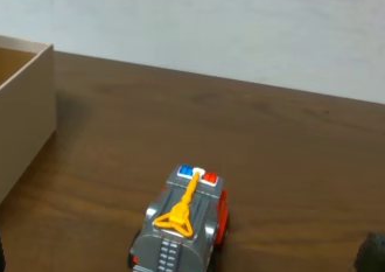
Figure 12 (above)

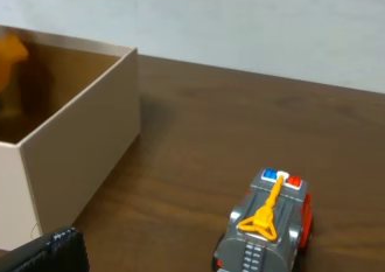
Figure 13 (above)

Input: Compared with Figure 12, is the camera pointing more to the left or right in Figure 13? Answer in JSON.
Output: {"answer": "left"}
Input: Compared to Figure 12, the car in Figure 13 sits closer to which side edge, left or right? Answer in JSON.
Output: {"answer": "right"}
